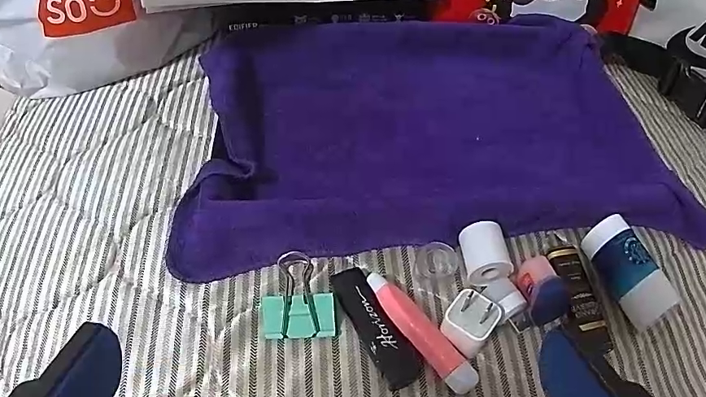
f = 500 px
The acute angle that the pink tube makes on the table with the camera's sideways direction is 51°.
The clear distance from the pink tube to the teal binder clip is 23 millimetres.
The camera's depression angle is 50°.
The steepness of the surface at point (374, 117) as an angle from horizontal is 3°.
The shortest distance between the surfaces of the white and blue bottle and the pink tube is 105 millimetres.
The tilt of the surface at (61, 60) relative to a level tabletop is 76°.
